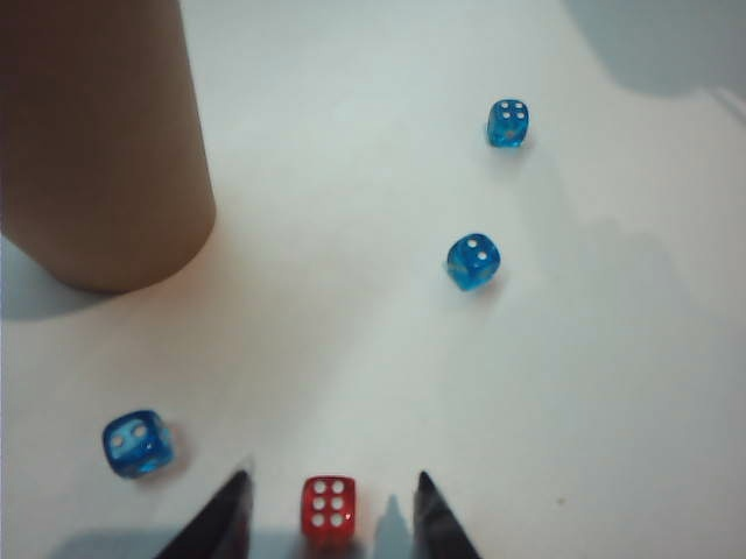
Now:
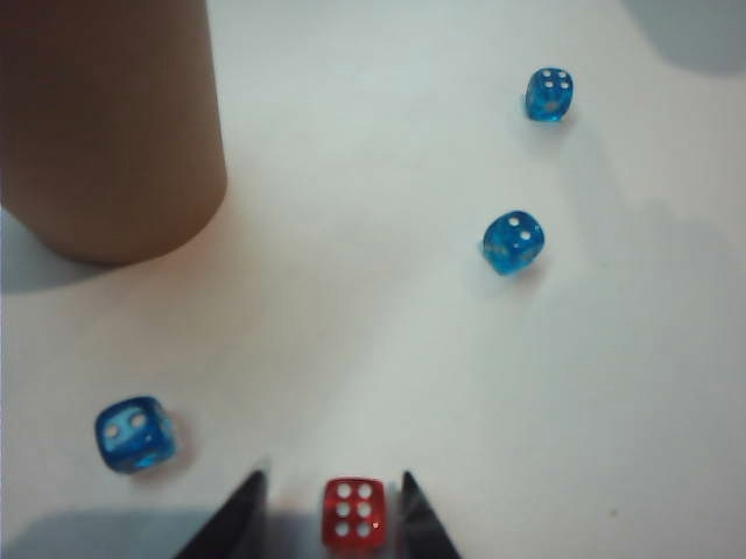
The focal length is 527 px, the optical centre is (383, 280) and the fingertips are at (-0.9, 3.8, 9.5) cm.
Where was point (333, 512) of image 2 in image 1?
[310, 506]
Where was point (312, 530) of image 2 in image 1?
[294, 524]
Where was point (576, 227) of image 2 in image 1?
[531, 245]
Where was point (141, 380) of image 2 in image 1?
[141, 395]
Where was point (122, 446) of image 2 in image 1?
[127, 454]
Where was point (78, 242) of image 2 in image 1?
[80, 274]
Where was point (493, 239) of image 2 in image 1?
[455, 259]
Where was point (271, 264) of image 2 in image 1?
[256, 288]
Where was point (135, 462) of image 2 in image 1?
[138, 468]
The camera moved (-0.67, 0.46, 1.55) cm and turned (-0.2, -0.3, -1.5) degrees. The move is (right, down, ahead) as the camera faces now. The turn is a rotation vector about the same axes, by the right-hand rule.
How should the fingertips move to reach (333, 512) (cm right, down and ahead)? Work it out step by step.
In image 1: (310, 506)
Lens distortion: small
With the camera's turn undone = (310, 506) rotated by (0.2, 0.3, 1.5) degrees = (307, 502)
Parallax in x = 307 − 333 = -26 px
Pixels from centre = 307 − 383 = -76 px
Depth = (focal length × move right − pixels from centre × move ahead) ÷ parallax = (527 × (-0.67) − (-76) × 1.55) ÷ (-26) = (-353.09 − (-117.8)) ÷ (-26) = -235.29 ÷ (-26) = 9.0 cm
Right of the camera = (x − centre x) × depth ÷ focal length = (333 − 383) × 9.0 ÷ 527 = -0.9 cm
Down from the camera = (y − centre y) × depth ÷ focal length = (512 − 280) × 9.0 ÷ 527 = 4.0 cm
From the fingertips = (right, down, depth) − fingertips = (-0.9, 4.0, 9.0) − (-0.9, 3.8, 9.5) = (0.0, 0.2, -0.5) cm
Would closing now pinch that exact spot? yes
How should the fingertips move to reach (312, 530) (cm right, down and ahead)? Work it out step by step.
In image 1: (294, 524)
Lens distortion: small
With the camera's turn undone = (294, 524) rotated by (0.2, 0.3, 1.5) degrees = (291, 519)
Parallax in x = 291 − 312 = -21 px
Pixels from centre = 291 − 383 = -92 px
Depth = (focal length × move right − pixels from centre × move ahead) ÷ parallax = (527 × (-0.67) − (-92) × 1.55) ÷ (-21) = (-353.09 − (-142.6)) ÷ (-21) = -210.49 ÷ (-21) = 10.0 cm
Right of the camera = (x − centre x) × depth ÷ focal length = (312 − 383) × 10.0 ÷ 527 = -1.3 cm
Down from the camera = (y − centre y) × depth ÷ focal length = (530 − 280) × 10.0 ÷ 527 = 4.7 cm
From the fingertips = (right, down, depth) − fingertips = (-1.3, 4.7, 10.0) − (-0.9, 3.8, 9.5) = (-0.4, 0.9, 0.5) cm
Would closing now pinch that exact spot? maybe
